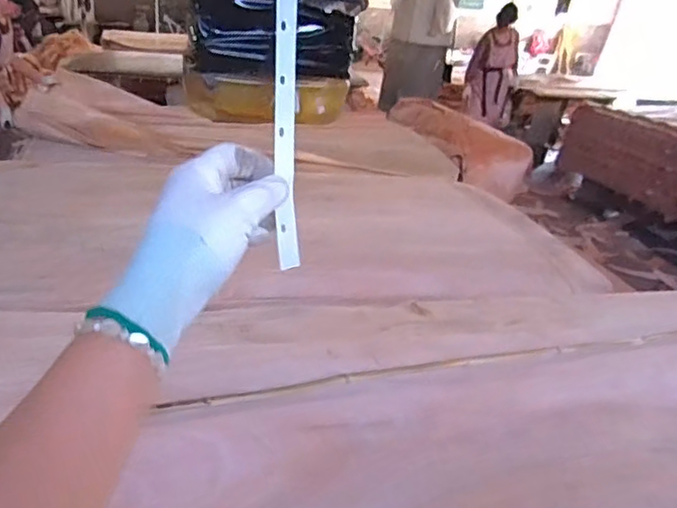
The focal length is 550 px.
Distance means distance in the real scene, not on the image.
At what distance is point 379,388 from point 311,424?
0.592 feet

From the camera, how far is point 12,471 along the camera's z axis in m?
0.213

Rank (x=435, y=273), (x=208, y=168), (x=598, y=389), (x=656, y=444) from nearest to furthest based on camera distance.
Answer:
1. (x=208, y=168)
2. (x=656, y=444)
3. (x=598, y=389)
4. (x=435, y=273)

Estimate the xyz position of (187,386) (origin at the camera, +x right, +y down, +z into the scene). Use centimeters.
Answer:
(-27.6, 24.4, 96.5)

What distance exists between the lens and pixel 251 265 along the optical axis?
87.93 inches

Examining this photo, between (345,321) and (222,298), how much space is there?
684 mm

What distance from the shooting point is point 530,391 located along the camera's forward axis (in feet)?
3.736

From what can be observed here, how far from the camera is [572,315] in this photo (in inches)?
60.44

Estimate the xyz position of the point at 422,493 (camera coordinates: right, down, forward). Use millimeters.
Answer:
(127, 373, 854)

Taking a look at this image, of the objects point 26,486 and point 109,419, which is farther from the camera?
point 109,419

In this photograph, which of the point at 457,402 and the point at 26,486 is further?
the point at 457,402

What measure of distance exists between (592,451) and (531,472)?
127mm

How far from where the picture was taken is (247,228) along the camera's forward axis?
0.337 m

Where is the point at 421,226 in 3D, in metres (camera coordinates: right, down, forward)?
(0.344, -0.106, 2.547)

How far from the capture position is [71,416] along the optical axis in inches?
9.43

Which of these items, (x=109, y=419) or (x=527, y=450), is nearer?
(x=109, y=419)

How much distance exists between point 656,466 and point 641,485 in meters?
0.073

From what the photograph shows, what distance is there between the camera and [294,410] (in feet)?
3.155

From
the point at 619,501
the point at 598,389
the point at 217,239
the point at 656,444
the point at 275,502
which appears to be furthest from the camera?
the point at 598,389

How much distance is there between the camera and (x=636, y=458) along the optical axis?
39.64 inches

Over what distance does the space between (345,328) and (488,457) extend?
43.1 cm

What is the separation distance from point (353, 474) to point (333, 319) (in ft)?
1.577

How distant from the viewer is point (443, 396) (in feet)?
3.540
